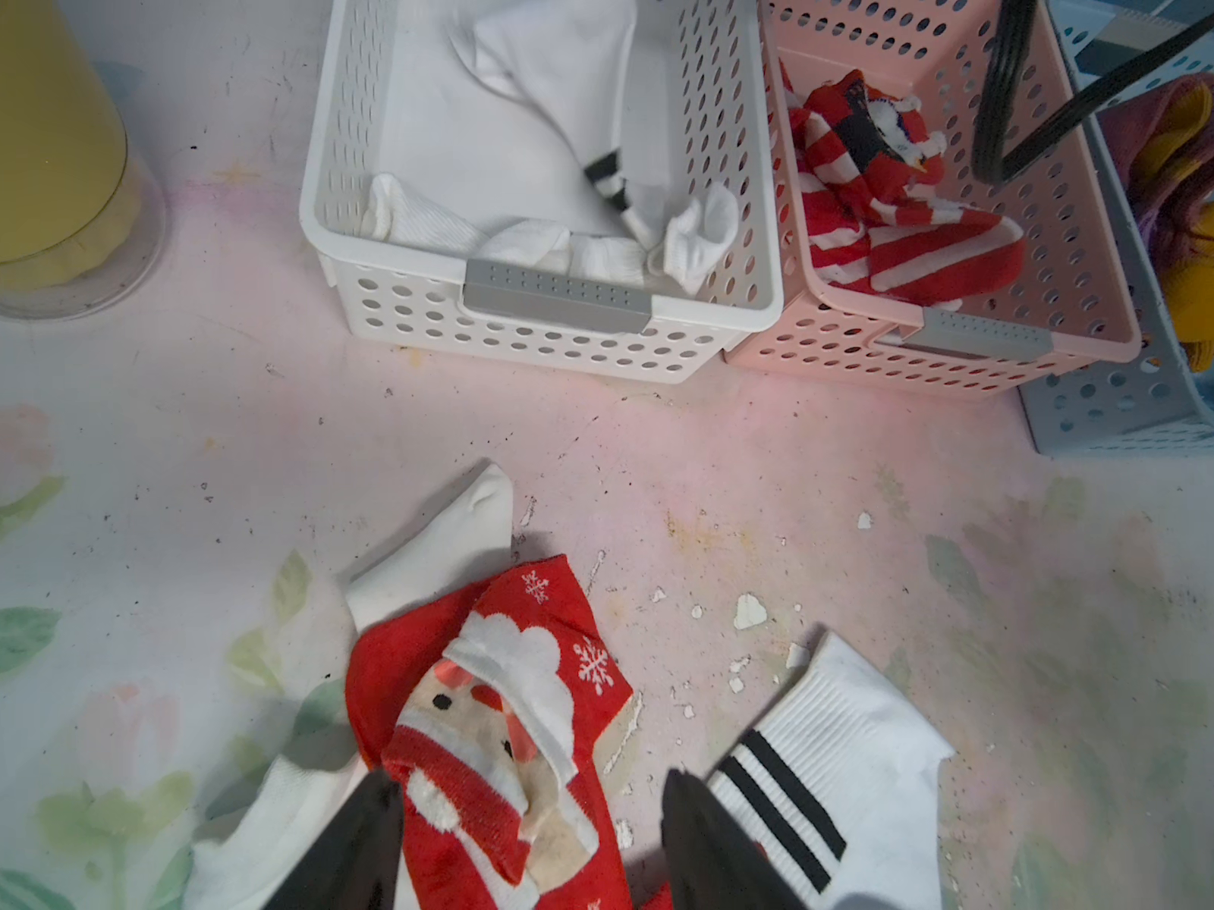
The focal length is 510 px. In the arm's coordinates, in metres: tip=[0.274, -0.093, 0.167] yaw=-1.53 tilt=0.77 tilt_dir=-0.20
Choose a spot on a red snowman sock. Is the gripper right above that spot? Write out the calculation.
Red snowman sock: at (501, 710)
Going straight down, the gripper lands at: (467, 704)
Gap right in the picture ≈ 0.013 m
Gap up in the picture ≈ -0.003 m
Picture right, in the arm's axes = (cos(yaw), sin(yaw)) = (cos(-1.53), sin(-1.53)) = (0.041, -0.999)
Picture up, in the arm's axes = (-sin(yaw), cos(yaw)) = (0.999, 0.041)
Move = gap right × picture right + gap up × picture up = 0.013 × (0.041, -0.999) + (-0.003) × (0.999, 0.041) = (-0.002, -0.013) m
New position = tip + move = (0.274, -0.093) + (-0.002, -0.013) = (0.272, -0.106) m
Length of the move = √((-0.002)² + (-0.013)²) = 0.013 m
Lined up (within 0.02 m)? 0.013 < 0.02, so yes
